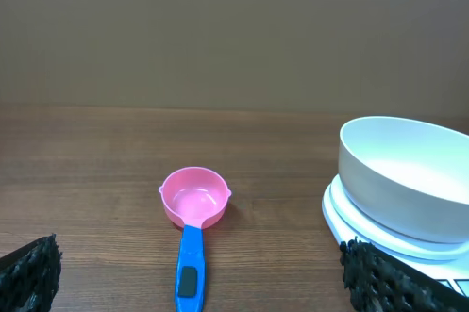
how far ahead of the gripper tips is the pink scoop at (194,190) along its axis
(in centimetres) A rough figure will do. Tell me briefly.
About 24 cm along the axis.
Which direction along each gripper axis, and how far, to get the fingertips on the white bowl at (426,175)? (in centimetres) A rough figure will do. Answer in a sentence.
Shift 26 cm to the right, 11 cm down and 24 cm forward.
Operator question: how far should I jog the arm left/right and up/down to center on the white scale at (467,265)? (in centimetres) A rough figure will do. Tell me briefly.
Approximately 24 cm to the right and 15 cm down.
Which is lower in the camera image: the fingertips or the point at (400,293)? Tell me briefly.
The point at (400,293) is lower in the camera image.
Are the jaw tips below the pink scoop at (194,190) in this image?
Yes.
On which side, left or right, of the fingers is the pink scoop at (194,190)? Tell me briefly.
Left.
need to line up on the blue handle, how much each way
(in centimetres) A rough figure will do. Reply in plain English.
2 cm to the left and 14 cm down in the gripper's own frame.
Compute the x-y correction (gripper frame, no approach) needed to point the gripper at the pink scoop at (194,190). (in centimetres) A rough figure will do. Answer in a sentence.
The gripper should go 2 cm to the left and 14 cm down.
